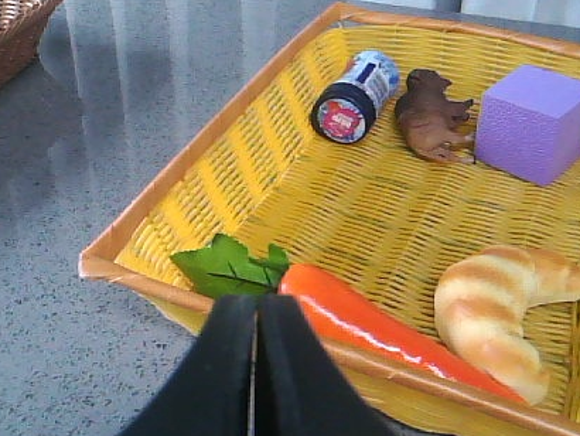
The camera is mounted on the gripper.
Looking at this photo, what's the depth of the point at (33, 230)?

approximately 49.6 centimetres

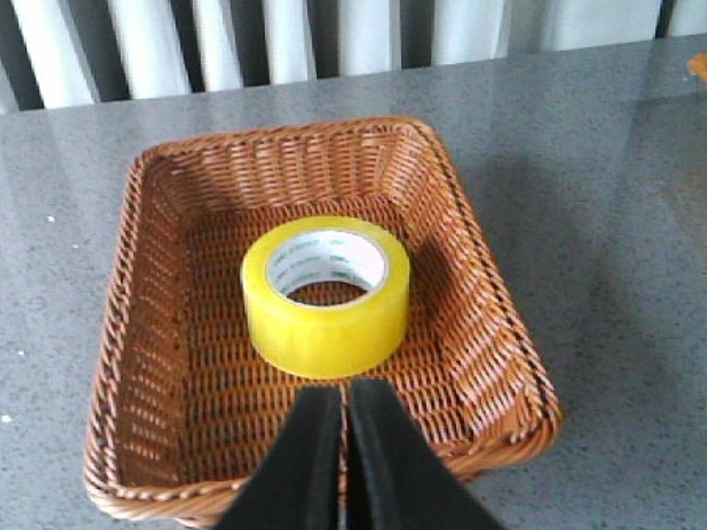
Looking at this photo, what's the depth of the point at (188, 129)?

approximately 76.3 centimetres

